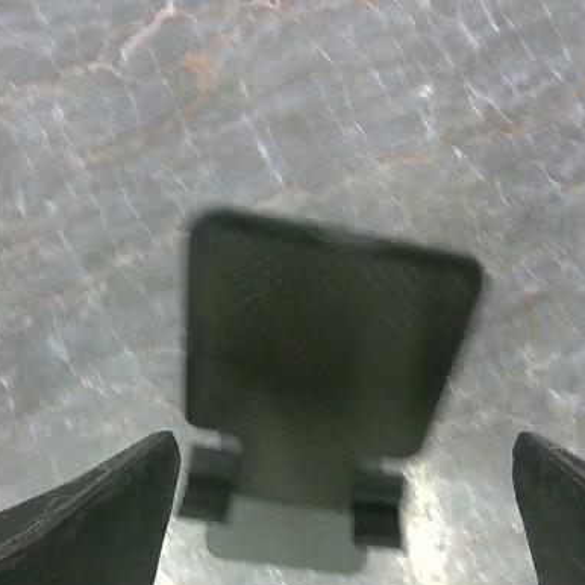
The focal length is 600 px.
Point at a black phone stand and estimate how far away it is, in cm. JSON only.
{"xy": [325, 341], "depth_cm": 12.6}
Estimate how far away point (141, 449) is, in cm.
13.3
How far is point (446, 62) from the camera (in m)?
0.275
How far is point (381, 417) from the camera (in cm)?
14.1
